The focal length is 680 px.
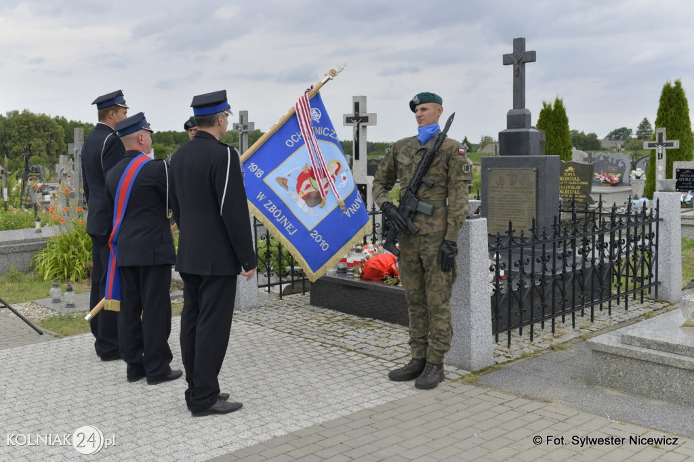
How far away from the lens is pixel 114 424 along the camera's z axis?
14.5 feet

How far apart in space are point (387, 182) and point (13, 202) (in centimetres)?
1636

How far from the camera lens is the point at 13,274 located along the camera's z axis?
1023cm

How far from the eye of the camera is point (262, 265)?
936 cm

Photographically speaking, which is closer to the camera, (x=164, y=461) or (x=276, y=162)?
(x=164, y=461)

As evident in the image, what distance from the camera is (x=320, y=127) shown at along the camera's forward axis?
6.41 m

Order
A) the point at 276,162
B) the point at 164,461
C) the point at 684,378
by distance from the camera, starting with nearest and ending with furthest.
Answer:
the point at 164,461 < the point at 684,378 < the point at 276,162

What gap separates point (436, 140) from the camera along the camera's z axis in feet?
16.4

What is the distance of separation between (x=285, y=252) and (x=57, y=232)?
147 inches

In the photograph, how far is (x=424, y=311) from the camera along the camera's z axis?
206 inches

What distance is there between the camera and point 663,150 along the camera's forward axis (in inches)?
846

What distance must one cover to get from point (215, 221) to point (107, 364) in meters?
2.18

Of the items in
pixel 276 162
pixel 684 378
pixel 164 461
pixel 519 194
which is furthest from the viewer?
pixel 519 194

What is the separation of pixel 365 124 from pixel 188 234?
23.7 feet

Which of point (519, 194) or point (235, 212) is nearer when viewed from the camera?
point (235, 212)

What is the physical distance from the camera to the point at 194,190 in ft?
14.5

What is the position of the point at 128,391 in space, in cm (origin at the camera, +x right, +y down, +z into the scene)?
(-163, 119, 508)

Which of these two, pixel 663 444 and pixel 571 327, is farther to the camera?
pixel 571 327

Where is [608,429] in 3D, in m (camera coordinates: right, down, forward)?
(1.62, 1.23, 4.23)

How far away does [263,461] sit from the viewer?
3809 mm

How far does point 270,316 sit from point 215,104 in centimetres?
348

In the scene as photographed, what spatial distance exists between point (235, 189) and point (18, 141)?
59.2 meters

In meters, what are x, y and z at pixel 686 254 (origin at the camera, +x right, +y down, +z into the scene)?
(5.66, 0.39, 11.38)
